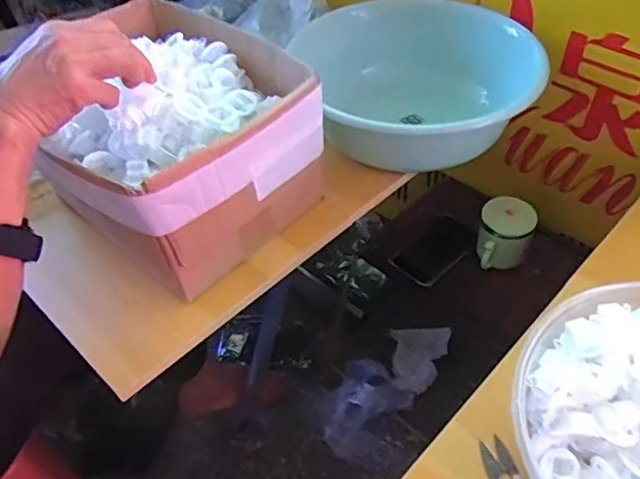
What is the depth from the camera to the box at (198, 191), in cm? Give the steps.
Edges: (43, 145), (270, 240)
Real span across the view ≈ 26.2 cm
Span in the image = sqrt((270 - 43)^2 + (240 - 145)^2) = 246 px
Focal length ≈ 540 px
Distance = focal length * real span / span in the image = 540 * 26.2 / 246 = 57.5 cm
